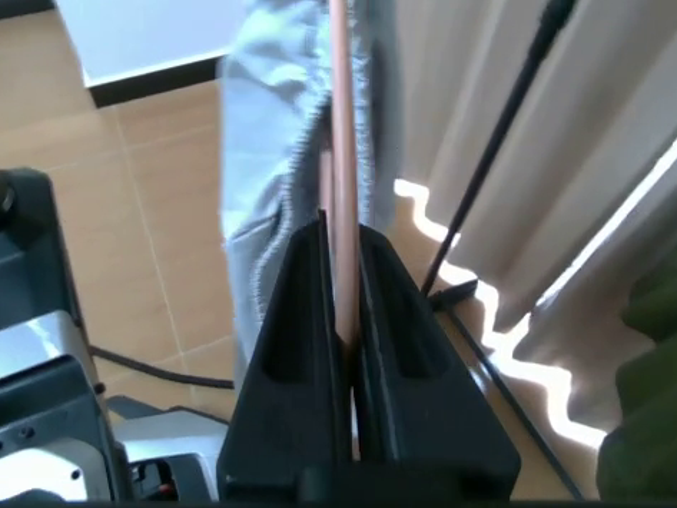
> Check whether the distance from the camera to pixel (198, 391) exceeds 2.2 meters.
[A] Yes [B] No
B
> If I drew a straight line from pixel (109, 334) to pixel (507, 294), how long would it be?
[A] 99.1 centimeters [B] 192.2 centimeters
A
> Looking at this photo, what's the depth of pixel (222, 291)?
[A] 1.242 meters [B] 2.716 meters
A
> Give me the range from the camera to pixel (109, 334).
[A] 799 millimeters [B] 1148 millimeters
B
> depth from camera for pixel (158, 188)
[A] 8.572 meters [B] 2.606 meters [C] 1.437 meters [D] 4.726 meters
C
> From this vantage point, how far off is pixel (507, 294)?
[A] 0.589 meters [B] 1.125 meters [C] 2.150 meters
B
